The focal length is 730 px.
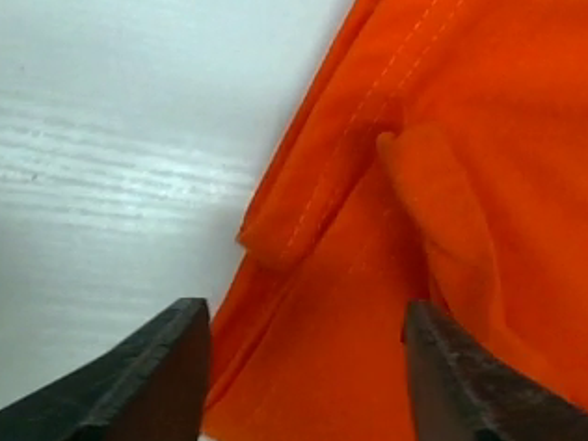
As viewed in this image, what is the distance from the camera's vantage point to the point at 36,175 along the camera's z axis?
0.697ft

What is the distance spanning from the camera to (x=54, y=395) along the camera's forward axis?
9.6 cm

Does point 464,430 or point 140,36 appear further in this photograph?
point 140,36

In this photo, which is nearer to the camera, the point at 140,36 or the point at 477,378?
the point at 477,378

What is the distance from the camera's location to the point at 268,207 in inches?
7.85

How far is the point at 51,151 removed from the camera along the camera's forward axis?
0.212m

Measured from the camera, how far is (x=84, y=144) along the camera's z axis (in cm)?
21.2

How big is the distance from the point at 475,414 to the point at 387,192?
0.396 feet

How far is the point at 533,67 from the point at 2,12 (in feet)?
0.497

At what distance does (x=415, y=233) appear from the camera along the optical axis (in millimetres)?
200

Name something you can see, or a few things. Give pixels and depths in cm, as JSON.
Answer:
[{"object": "hem", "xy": [419, 34], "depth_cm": 19.9}]

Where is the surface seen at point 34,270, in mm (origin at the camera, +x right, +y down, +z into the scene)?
(-75, 15, 214)

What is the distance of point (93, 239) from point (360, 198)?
78 millimetres

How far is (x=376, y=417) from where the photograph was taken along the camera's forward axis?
21.1 cm

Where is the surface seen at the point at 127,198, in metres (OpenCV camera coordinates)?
(-0.048, -0.006, 0.213)

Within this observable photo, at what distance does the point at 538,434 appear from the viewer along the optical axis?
7.8cm

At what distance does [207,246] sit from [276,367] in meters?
0.040
